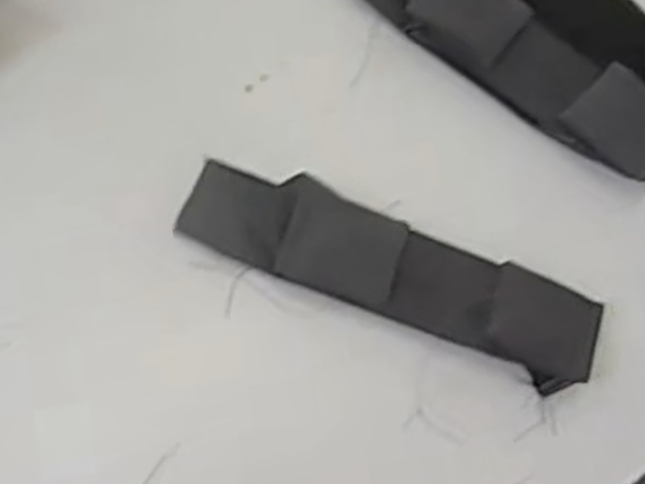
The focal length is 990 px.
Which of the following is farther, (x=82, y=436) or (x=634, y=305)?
(x=634, y=305)

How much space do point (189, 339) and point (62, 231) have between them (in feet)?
0.255

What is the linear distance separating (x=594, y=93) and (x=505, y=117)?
4.6cm

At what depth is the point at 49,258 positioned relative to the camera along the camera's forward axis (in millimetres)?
447

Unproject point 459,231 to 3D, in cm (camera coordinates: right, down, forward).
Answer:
(6.6, -0.5, 48.2)

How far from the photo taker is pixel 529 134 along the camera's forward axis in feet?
1.653

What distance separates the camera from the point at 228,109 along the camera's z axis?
496mm

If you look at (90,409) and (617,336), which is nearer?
(90,409)

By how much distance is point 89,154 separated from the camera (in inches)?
18.64

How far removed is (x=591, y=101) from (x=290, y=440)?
227 mm

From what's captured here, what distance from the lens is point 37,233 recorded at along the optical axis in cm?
45.2

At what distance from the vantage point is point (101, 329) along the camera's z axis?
0.438 m

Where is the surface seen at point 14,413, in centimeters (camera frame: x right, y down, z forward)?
(-13.1, 7.3, 42.0)

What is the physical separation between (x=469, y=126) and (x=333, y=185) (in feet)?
0.254

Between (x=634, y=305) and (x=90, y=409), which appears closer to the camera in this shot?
(x=90, y=409)

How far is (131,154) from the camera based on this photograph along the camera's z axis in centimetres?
47.7

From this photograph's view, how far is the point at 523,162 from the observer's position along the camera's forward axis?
1.631 ft

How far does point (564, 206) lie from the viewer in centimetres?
49.0

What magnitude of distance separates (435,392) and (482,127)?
0.461 feet

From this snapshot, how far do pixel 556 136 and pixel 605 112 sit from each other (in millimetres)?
27

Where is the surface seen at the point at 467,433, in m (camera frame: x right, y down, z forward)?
(0.065, 0.085, 0.447)
